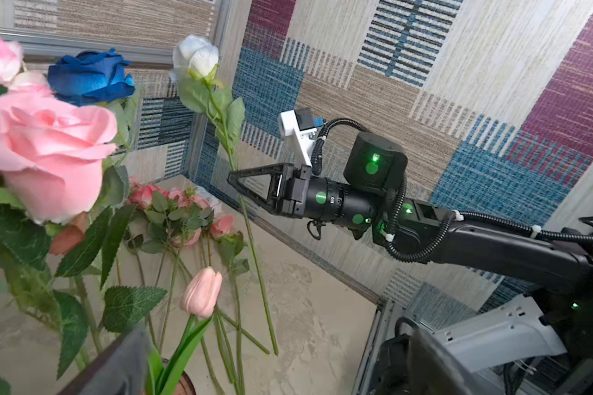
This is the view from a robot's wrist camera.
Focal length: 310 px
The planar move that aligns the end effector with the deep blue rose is 15.6 cm to the left and 3.4 cm up.
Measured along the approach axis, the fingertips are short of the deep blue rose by 20.5 cm.
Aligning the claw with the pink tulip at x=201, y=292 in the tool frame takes 7.1 cm to the left and 14.4 cm down.
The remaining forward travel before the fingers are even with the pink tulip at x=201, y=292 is 15.6 cm.
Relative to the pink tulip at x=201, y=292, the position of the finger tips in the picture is lower.
